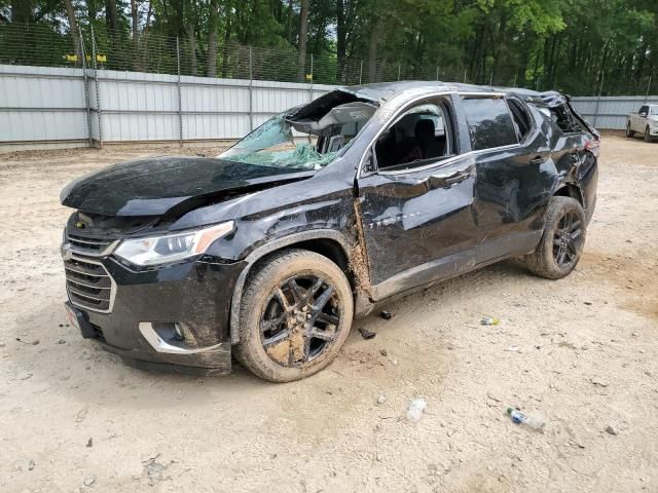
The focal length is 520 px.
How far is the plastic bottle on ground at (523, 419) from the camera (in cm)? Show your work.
Edge pixels: (506, 412), (544, 428)
Physical size ≈ 22.0 cm
Apparent size = √((544 - 506)² + (428 - 412)²) = 41 px
Depth = focal length × physical size / apparent size = 520 × 22.0 / 41 = 279.0 cm
